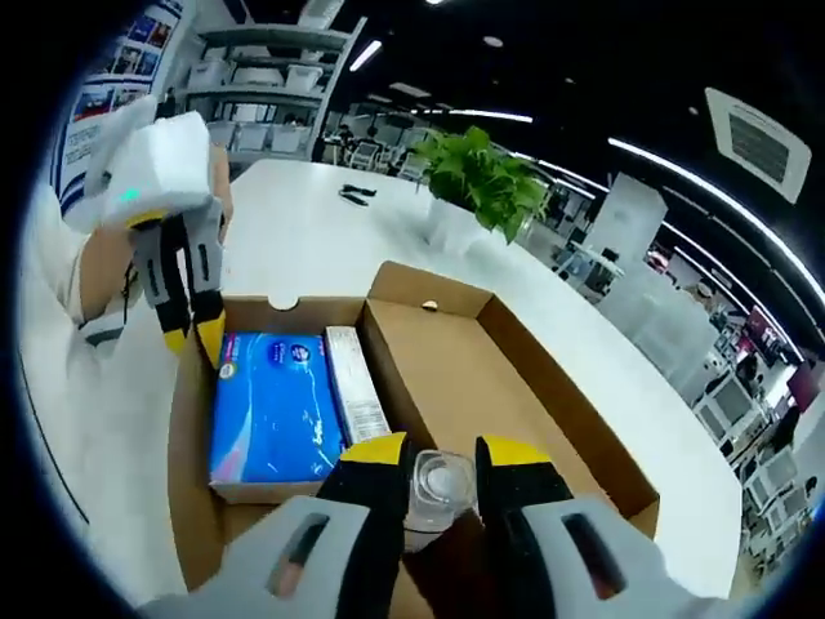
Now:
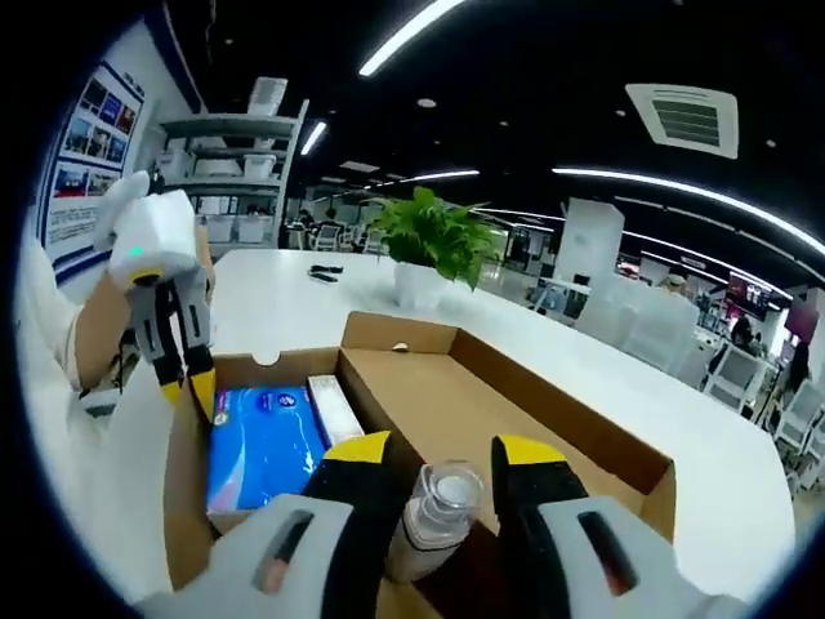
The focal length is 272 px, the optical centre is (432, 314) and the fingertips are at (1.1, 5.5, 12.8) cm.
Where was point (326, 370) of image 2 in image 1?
[347, 321]
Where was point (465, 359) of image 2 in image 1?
[492, 327]
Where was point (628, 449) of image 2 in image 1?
[617, 456]
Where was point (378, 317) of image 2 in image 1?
[411, 271]
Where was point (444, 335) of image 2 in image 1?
[476, 299]
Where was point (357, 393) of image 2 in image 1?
[376, 353]
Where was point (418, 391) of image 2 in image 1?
[441, 362]
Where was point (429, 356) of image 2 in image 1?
[457, 318]
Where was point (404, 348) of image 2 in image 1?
[433, 307]
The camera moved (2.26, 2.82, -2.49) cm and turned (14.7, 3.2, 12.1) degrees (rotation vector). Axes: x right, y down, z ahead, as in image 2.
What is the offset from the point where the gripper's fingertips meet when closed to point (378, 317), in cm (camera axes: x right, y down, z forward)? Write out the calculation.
Match in image 1: (411, 271)
Lens distortion: small
Without the rotation = (411, 271) rotated by (-14.7, -3.2, -12.1) degrees = (395, 348)
Disparity in y = 348 - 317 = 31 px
Pixels from centre = 348 - 314 = 34 px
Depth = (focal length * move down - pixels from centre * move ahead) / disparity = (272 * 2.82 - 34 * (-2.49)) / 31 = (767.04 - (-84.66)) / 31 = 851.7 / 31 = 27.5 cm
Right of the camera ~ -5.6 cm
Down from the camera ~ 0.4 cm
From the fingertips = (right, down, depth) - fingertips = (-5.6, 0.4, 27.5) - (1.1, 5.5, 12.8) = (-6.7, -5.1, 14.7) cm
Between the fingers? no
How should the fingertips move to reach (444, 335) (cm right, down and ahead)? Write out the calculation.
Match in image 1: (476, 299)
Lens distortion: small
Without the rotation = (476, 299) rotated by (-14.7, -3.2, -12.1) degrees = (464, 361)
Disparity in y = 361 - 335 = 26 px
Pixels from centre = 361 - 314 = 47 px
Depth = (focal length * move down - pixels from centre * move ahead) / disparity = (272 * 2.82 - 47 * (-2.49)) / 26 = (767.04 - (-117.03)) / 26 = 884.07 / 26 = 34.0 cm
Right of the camera = (x - centre x) * depth / focal length = (444 - 432) * 34.0 / 272 = 1.5 cm
Down from the camera = (y - centre y) * depth / focal length = (335 - 314) * 34.0 / 272 = 2.6 cm
From the fingertips = (right, down, depth) - fingertips = (1.5, 2.6, 34.0) - (1.1, 5.5, 12.8) = (0.4, -2.9, 21.2) cm
Between the fingers? no
